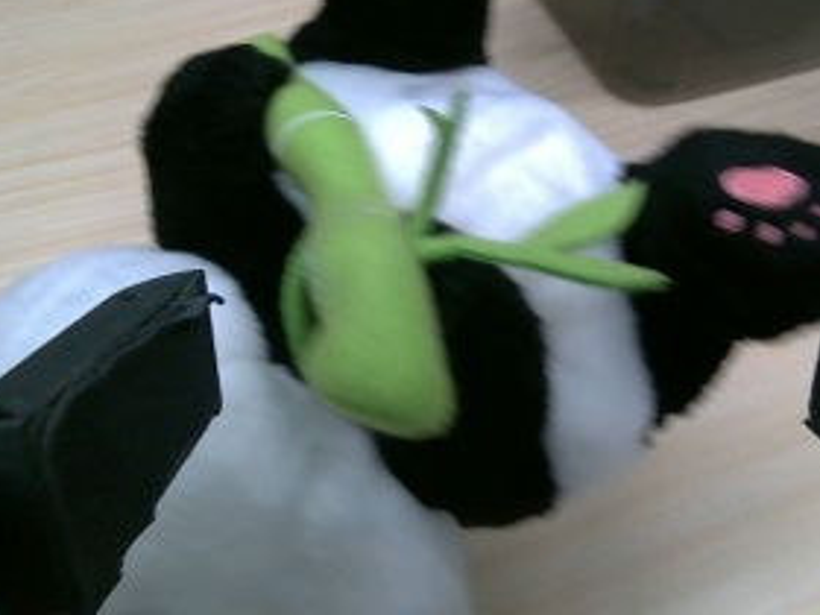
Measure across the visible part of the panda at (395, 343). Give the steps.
Physical size ~ 12.5 cm
Edge pixels: (145, 129), (572, 494)
Apparent size = sqrt((572 - 145)**2 + (494 - 129)**2) = 562 px
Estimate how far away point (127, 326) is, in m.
0.072
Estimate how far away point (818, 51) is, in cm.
30.8
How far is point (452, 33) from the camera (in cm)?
16.6
